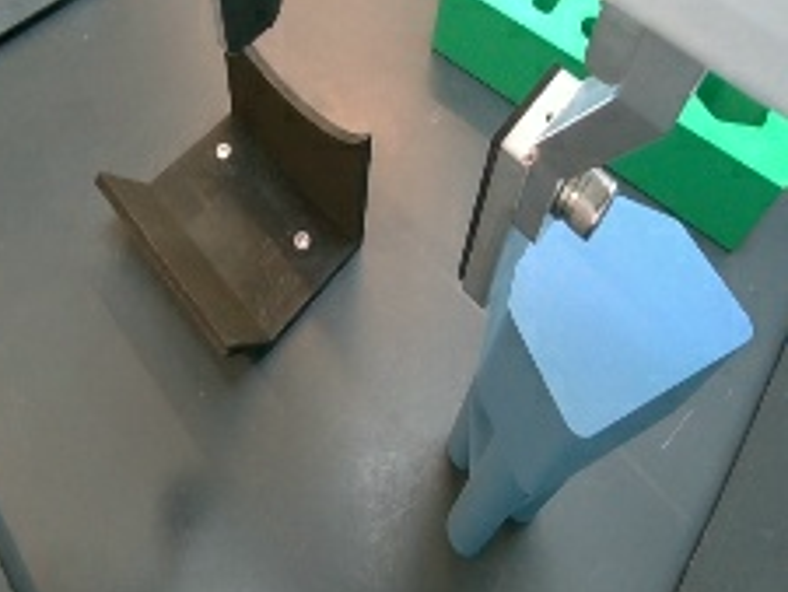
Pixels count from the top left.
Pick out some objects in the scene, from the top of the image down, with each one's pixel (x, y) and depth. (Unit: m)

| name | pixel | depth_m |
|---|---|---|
| black curved bracket | [264, 211] | 0.345 |
| blue plastic object | [597, 341] | 0.149 |

